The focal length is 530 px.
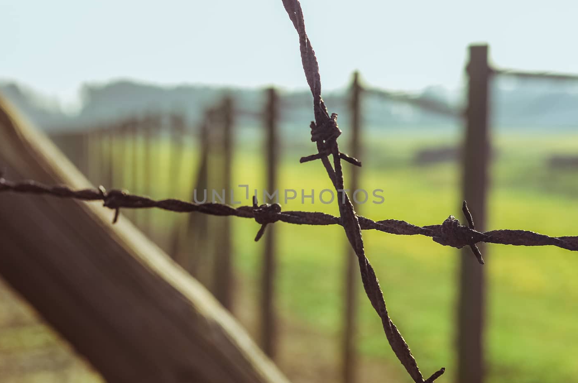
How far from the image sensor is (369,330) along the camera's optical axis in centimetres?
694

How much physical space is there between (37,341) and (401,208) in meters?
17.1

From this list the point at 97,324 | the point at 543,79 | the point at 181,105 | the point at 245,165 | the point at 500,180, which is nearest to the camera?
the point at 97,324

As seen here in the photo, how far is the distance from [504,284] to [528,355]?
4.16m

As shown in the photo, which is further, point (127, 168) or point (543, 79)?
point (127, 168)

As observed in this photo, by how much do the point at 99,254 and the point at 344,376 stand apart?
7.73 feet

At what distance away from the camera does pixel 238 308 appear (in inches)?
264

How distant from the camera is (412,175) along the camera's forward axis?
94.1ft

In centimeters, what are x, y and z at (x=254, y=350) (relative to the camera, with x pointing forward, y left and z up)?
(111, 7, -33)

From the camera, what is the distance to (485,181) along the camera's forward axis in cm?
185

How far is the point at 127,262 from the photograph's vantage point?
1027mm

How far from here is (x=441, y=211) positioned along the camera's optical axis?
67.6 ft

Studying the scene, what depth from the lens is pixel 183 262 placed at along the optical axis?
441 centimetres

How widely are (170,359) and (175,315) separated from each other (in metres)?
0.08

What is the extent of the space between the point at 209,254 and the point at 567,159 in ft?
79.4

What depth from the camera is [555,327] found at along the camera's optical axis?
26.6 ft

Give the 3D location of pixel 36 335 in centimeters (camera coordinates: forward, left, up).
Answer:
(555, 265, -151)

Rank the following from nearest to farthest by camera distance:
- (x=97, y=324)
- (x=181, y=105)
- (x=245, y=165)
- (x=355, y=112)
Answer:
(x=97, y=324) → (x=355, y=112) → (x=181, y=105) → (x=245, y=165)

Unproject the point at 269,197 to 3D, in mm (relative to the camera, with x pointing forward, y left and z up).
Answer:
(2384, 88, -27)

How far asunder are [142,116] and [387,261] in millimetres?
7154

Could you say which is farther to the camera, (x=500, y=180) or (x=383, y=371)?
(x=500, y=180)

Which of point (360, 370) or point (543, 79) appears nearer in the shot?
point (543, 79)

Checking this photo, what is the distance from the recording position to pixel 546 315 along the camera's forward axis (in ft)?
28.6
